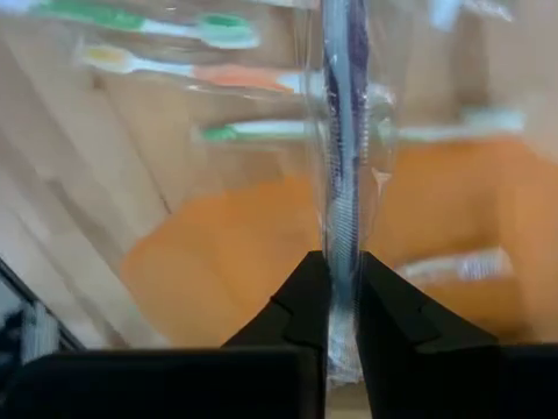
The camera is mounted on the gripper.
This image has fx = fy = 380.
Compute the depth of the spot at pixel 124,112 in camera coordinates.
Answer: 9.8 inches
Compute the depth of the spot at pixel 531,179 in camera coordinates.
Answer: 8.4 inches
Compute the depth of the spot at pixel 538,325 in camera coordinates.
Answer: 10.6 inches
Compute the depth of the spot at pixel 488,85 in camera coordinates.
Answer: 7.8 inches
Compute the depth of the spot at pixel 93,236 in camera coordinates.
Answer: 12.4 inches
Compute the depth of the spot at pixel 555,26 in camera coordinates.
Answer: 6.9 inches
Straight-line distance, the spot at pixel 538,325 to the spot at pixel 531,179?
Answer: 5.0 inches
